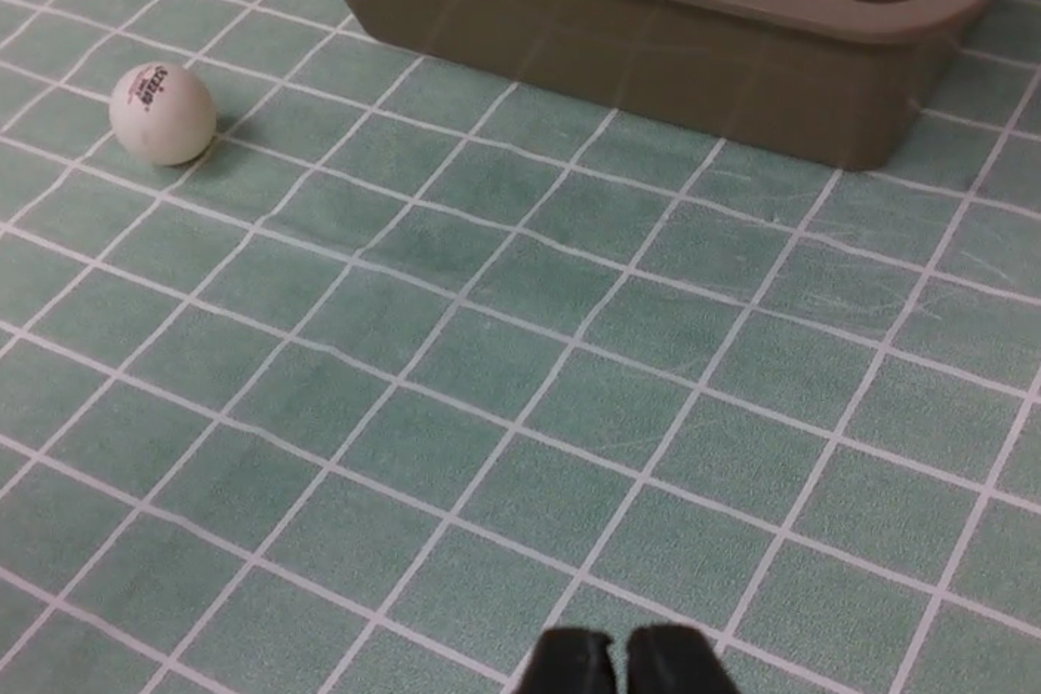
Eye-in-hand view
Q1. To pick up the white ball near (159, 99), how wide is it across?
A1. roughly 0.041 metres

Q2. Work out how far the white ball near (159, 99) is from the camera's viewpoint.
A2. roughly 0.543 metres

